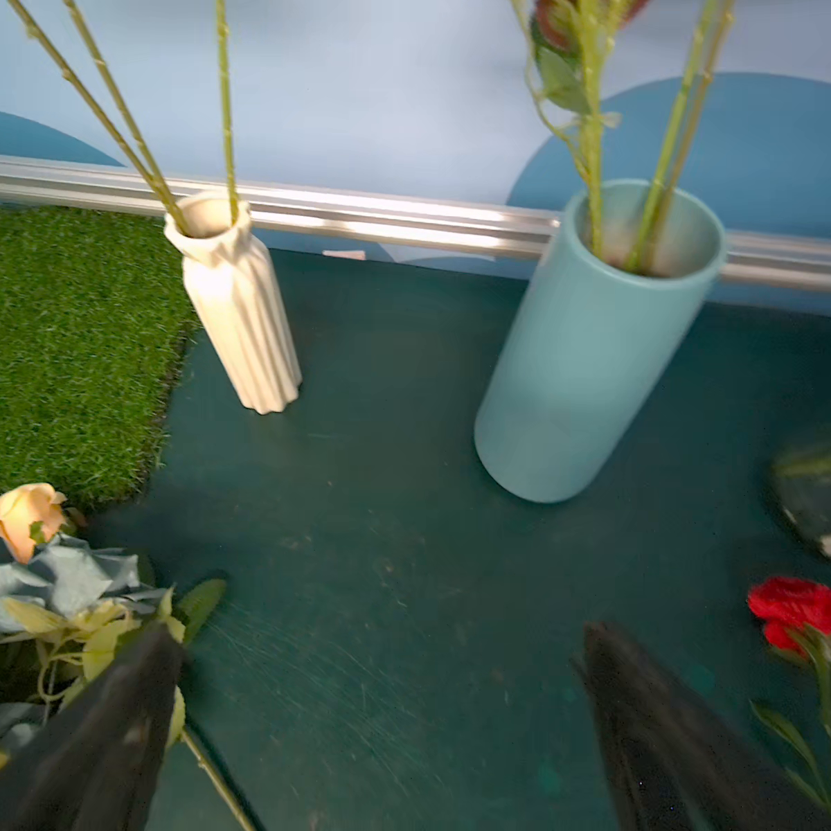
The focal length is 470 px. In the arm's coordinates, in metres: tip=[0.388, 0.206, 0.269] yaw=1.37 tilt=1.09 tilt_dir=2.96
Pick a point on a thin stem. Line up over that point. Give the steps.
Thin stem: at (161, 188)
Where the gripper would land: (389, 721)
Error right in the picture: about -0.125 m
Error up in the picture: about 0.229 m
Picture right, in the arm's axes = (cos(yaw), sin(yaw)) = (cos(1.37), sin(1.37)) = (0.199, 0.980)
Picture up, in the arm's axes = (-sin(yaw), cos(yaw)) = (-0.980, 0.199)
Move = error right * picture right + error up * picture up = -0.125 * (0.199, 0.980) + 0.229 * (-0.980, 0.199) = (-0.249, -0.077) m
Target = tip + move = (0.388, 0.206) + (-0.249, -0.077) = (0.139, 0.129) m
Distance to move = sqrt((-0.249)^2 + (-0.077)^2) = 0.261 m
Lined up already (within 0.02 m)? 0.261 >= 0.02, so no
